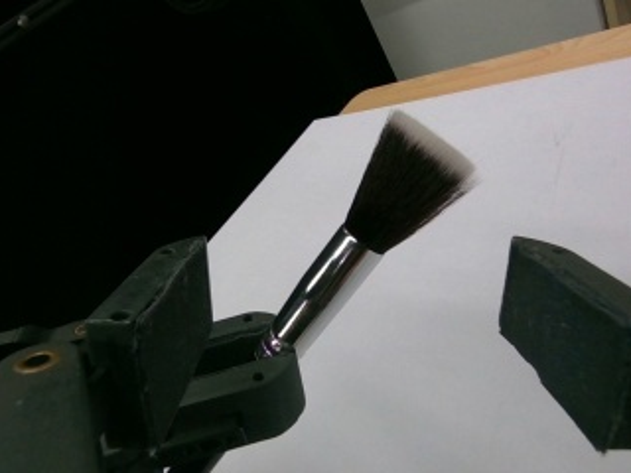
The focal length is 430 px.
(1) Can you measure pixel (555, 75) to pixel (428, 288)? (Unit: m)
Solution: 0.232 m.
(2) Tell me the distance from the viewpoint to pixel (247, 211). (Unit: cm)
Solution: 52.2 cm.
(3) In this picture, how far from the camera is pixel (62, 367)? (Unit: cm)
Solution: 6.8 cm.
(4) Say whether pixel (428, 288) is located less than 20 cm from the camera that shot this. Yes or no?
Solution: No.
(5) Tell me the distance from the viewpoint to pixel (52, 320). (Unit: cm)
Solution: 104.7 cm.
